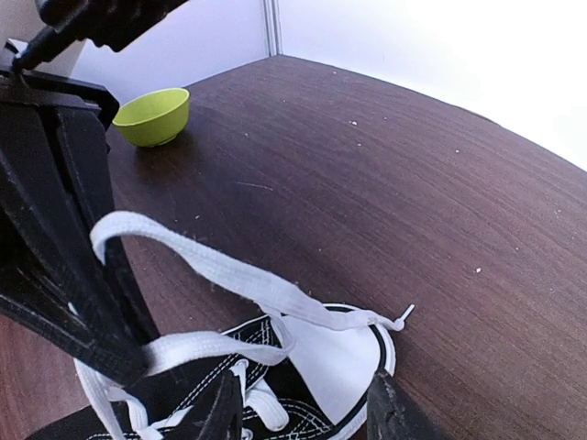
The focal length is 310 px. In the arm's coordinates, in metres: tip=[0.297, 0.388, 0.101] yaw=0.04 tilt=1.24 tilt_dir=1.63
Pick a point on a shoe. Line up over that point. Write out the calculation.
Shoe: at (300, 364)
Where the gripper would land: (309, 412)
Error right in the picture: about -0.004 m
Error up in the picture: about 0.024 m
Picture right, in the arm's axes = (cos(yaw), sin(yaw)) = (cos(0.04), sin(0.04)) = (0.999, 0.040)
Picture up, in the arm's axes = (-sin(yaw), cos(yaw)) = (-0.040, 0.999)
Move = error right * picture right + error up * picture up = -0.004 * (0.999, 0.040) + 0.024 * (-0.040, 0.999) = (-0.005, 0.024) m
Target = tip + move = (0.297, 0.388) + (-0.005, 0.024) = (0.292, 0.412) m
Distance to move = sqrt((-0.005)^2 + 0.024^2) = 0.025 m
Lined up before moving (within 0.02 m)? 0.025 >= 0.02, so no
